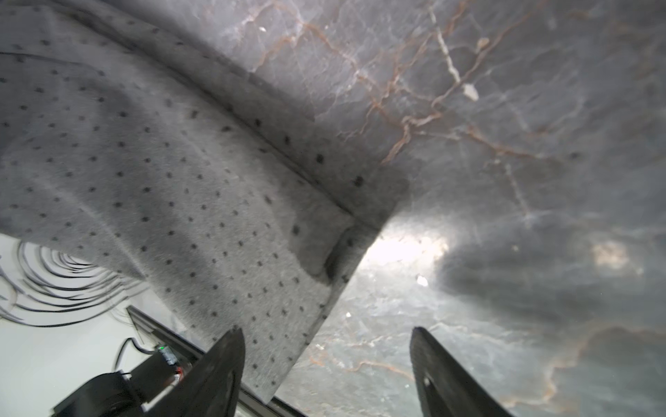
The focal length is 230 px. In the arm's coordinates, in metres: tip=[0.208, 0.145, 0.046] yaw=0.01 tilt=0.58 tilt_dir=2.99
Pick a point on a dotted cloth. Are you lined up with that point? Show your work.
Dotted cloth: at (139, 183)
Where the gripper would land: (371, 280)
Gap right in the picture ≈ -0.174 m
Gap up in the picture ≈ 0.034 m
Picture right, in the arm's axes = (cos(yaw), sin(yaw)) = (cos(0.01), sin(0.01)) = (1.000, 0.010)
Picture up, in the arm's axes = (-sin(yaw), cos(yaw)) = (-0.010, 1.000)
Move = gap right × picture right + gap up × picture up = -0.174 × (1.000, 0.010) + 0.034 × (-0.010, 1.000) = (-0.174, 0.032) m
Goal = tip + move = (0.208, 0.145) + (-0.174, 0.032) = (0.034, 0.177) m
Length of the move = √((-0.174)² + 0.032²) = 0.177 m
Lined up (within 0.02 m)? 0.177 ≥ 0.02, so no
